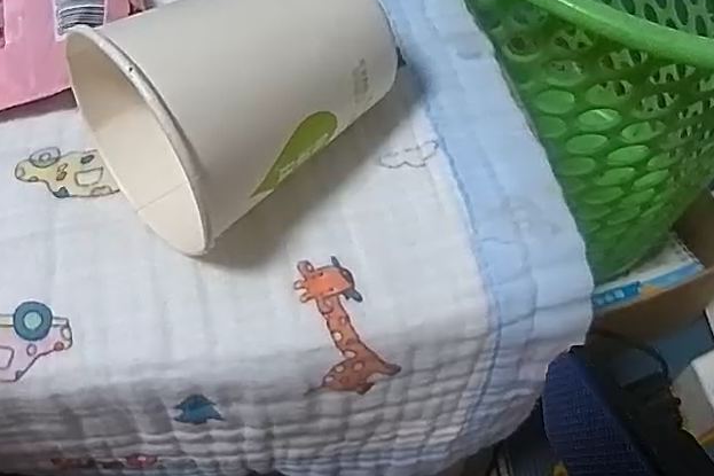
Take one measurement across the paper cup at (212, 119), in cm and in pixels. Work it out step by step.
True size ≈ 10.3 cm
Endpoints: (97, 153), (398, 65)
Size in the image = sqrt((398 - 97)^2 + (153 - 65)^2) = 314 px
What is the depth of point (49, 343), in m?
0.199
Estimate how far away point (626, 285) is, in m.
0.441
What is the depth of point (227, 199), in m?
0.183
